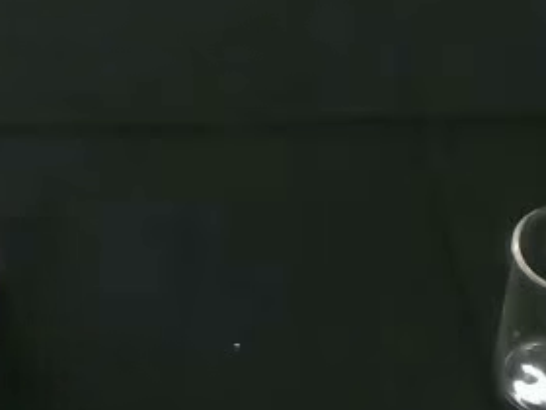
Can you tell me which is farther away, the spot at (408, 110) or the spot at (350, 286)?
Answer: spot at (408, 110)
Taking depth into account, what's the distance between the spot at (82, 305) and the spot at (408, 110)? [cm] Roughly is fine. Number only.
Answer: 27
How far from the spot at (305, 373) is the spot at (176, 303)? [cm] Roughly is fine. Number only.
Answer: 9
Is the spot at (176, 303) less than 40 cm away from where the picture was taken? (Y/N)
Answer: N
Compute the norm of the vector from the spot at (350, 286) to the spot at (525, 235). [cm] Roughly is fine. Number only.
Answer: 13
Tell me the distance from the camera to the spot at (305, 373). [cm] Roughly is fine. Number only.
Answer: 64
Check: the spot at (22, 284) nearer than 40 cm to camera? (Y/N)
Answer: N
